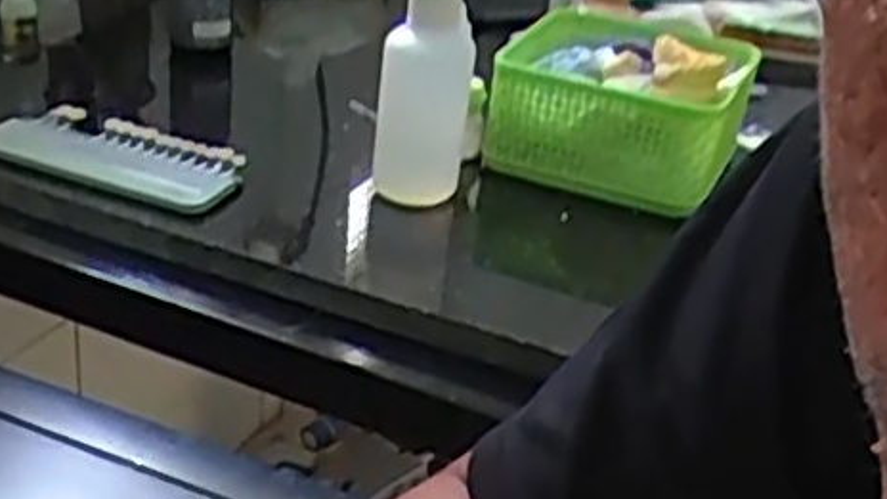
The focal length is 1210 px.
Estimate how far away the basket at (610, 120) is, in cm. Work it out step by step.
Opposite edges: (491, 69), (738, 133)
True span: about 15.3 cm
Apparent span = sqrt((738 - 491)^2 + (133 - 69)^2) = 255 px
Depth = focal length * true span / apparent span = 1210 * 15.3 / 255 = 72.6 cm
